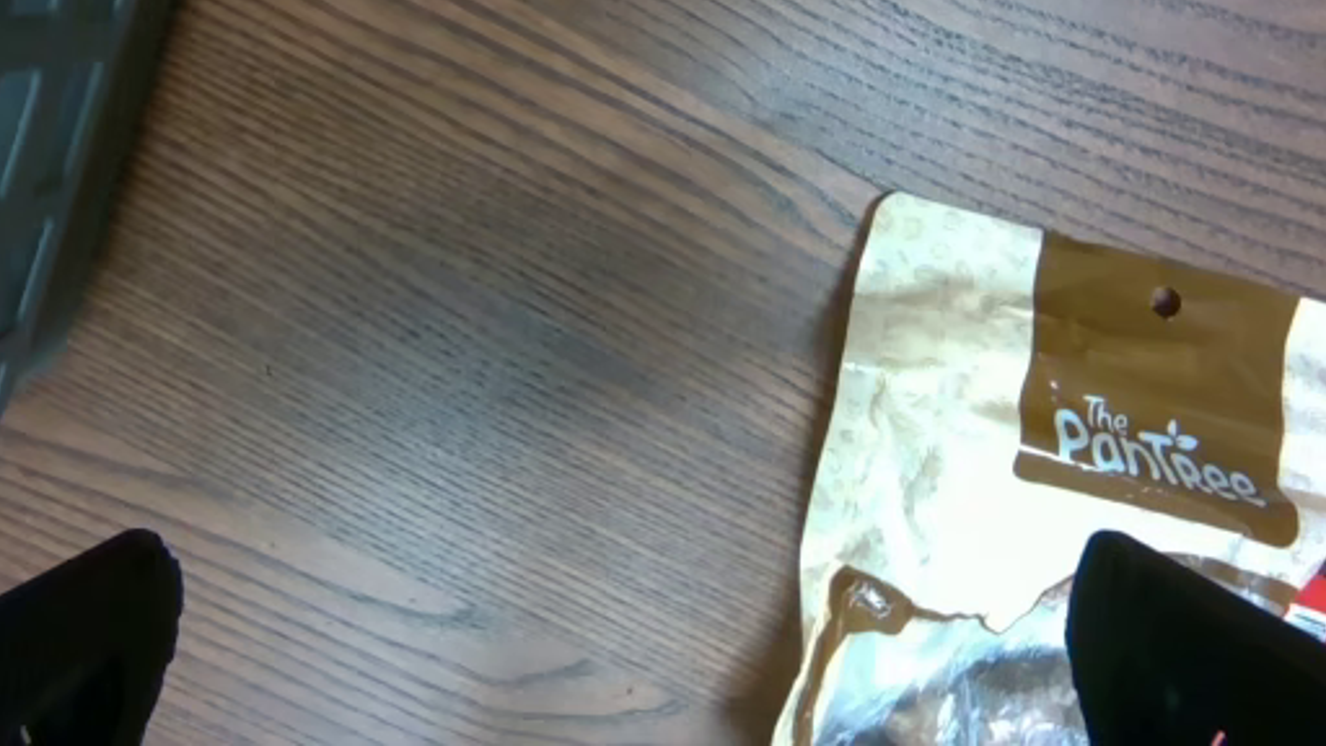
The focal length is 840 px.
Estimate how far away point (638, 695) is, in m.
0.259
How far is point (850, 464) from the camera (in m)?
0.216
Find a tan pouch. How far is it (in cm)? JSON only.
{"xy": [1091, 387], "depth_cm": 20.6}
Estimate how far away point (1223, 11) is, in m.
0.199
